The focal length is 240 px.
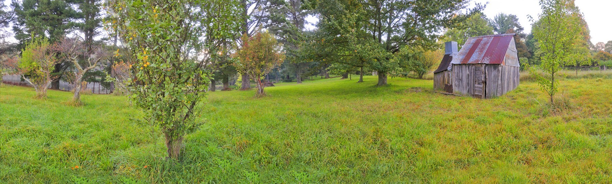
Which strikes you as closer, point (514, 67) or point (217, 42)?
point (217, 42)

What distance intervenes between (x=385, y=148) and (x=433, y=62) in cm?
2596

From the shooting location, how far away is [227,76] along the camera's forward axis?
85.7 ft

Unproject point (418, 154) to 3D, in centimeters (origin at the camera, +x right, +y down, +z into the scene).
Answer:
(214, 117, 452)

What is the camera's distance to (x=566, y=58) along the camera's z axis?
299 inches

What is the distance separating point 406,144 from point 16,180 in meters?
6.54

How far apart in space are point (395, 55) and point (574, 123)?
34.3 ft

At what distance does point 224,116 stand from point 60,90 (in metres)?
25.4

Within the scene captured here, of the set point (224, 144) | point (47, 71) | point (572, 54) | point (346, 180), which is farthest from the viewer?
point (47, 71)

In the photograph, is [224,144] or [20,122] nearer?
[224,144]

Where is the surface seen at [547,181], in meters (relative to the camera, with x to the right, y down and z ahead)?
(3.58, 1.32, 3.54)

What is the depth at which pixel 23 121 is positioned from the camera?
6301 millimetres

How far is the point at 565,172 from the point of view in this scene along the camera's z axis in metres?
3.71

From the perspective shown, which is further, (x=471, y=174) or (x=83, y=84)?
(x=83, y=84)

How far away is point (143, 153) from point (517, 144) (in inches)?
285

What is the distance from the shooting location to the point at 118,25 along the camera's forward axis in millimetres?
3684

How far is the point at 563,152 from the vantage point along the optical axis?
4.54m

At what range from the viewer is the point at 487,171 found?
3.92 meters

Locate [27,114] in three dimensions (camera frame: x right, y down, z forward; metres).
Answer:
(-8.39, 0.66, 7.18)

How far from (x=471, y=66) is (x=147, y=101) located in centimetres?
1422

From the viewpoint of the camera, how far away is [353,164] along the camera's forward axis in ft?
13.8

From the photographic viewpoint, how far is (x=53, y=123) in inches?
241

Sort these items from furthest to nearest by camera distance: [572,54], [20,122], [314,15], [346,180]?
[314,15] > [572,54] > [20,122] > [346,180]
